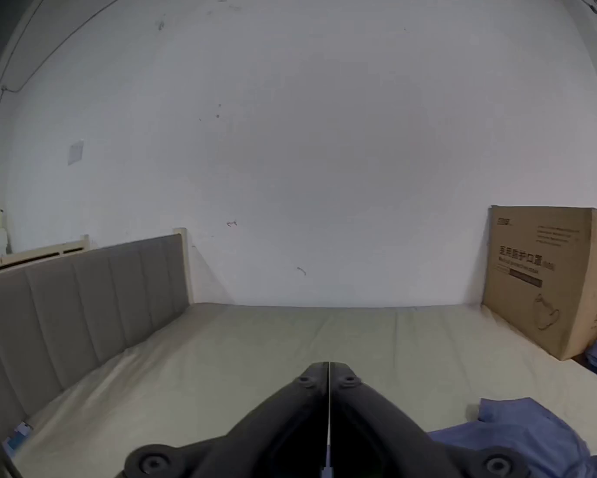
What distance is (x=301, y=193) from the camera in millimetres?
1089

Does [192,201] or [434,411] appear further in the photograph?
[192,201]

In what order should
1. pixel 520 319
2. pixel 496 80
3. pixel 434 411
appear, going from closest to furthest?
1. pixel 434 411
2. pixel 520 319
3. pixel 496 80

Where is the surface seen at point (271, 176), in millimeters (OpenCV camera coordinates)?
(-125, -286, 1102)

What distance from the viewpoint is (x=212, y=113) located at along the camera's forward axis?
1.12 metres

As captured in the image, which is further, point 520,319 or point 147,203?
point 147,203

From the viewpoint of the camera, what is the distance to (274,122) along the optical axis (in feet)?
3.53

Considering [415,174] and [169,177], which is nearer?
[415,174]

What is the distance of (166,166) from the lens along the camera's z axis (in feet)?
3.87

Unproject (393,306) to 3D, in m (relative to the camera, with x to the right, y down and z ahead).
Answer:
(0.451, 0.319, 1.084)

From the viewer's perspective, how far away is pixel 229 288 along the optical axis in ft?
3.90

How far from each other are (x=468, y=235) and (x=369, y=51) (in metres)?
1.04

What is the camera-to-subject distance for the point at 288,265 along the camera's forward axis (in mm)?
1131

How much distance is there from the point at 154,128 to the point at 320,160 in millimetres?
969

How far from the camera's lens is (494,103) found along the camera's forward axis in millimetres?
879

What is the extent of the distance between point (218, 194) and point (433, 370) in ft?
3.71

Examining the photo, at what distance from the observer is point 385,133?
1.00 metres

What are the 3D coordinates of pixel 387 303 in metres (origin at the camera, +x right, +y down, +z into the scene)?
(0.416, 0.303, 1.079)

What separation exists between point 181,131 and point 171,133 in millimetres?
68

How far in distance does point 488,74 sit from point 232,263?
1.69 m

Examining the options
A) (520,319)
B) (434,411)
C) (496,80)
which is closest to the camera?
(434,411)

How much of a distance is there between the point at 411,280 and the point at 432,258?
142 mm

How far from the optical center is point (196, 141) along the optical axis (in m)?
1.14
